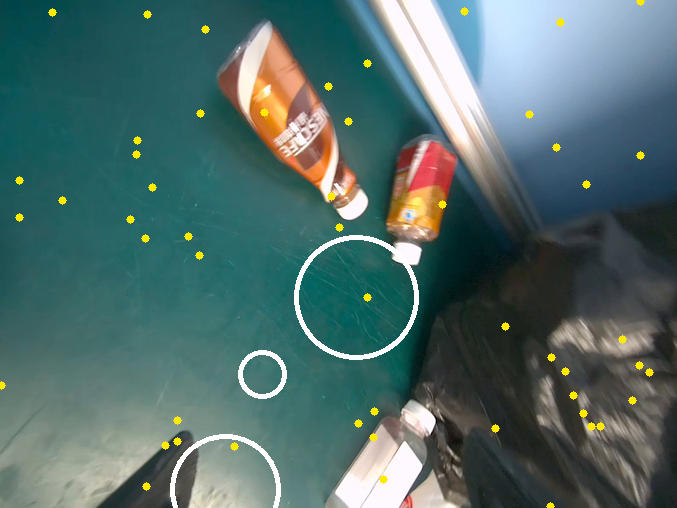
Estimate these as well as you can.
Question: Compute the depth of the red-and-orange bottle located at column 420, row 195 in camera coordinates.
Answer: approx. 314 mm

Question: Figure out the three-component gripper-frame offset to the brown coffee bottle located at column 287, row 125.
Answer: 29 mm left; 84 mm up; 191 mm forward

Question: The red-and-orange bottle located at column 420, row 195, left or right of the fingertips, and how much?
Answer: 105 mm right

